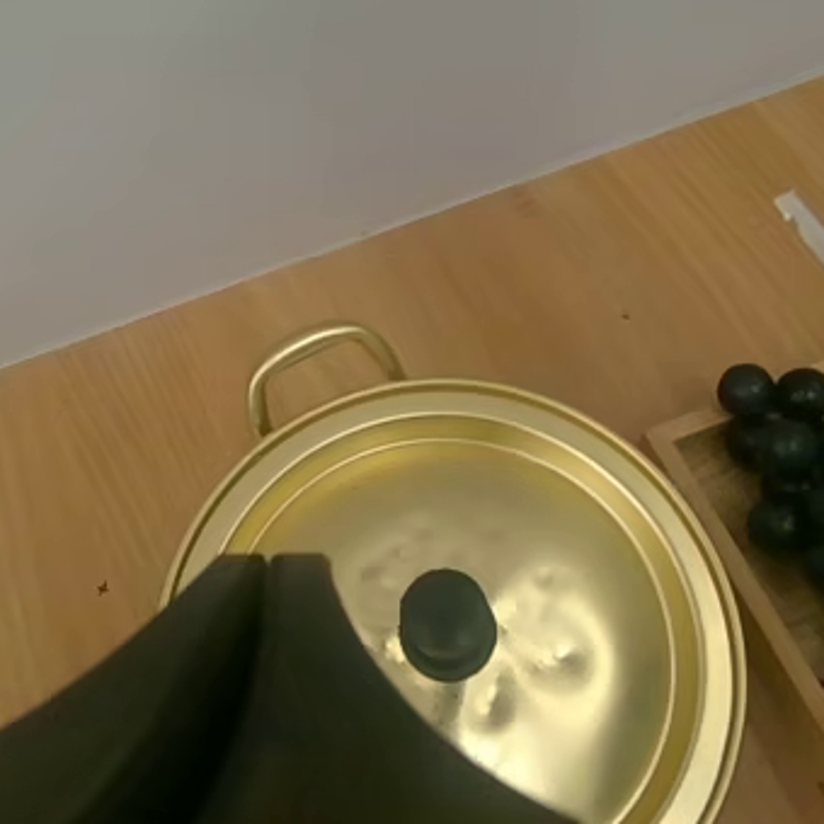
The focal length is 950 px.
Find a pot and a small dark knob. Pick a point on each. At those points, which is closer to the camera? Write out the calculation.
Pot: pixel (531, 580), depth ≈ 28.1 cm
Small dark knob: pixel (444, 609), depth ≈ 25.2 cm
Depths: 25.2 < 28.1
Closer: small dark knob
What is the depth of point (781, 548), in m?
0.326
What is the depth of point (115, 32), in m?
0.305
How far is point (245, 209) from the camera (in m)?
0.399
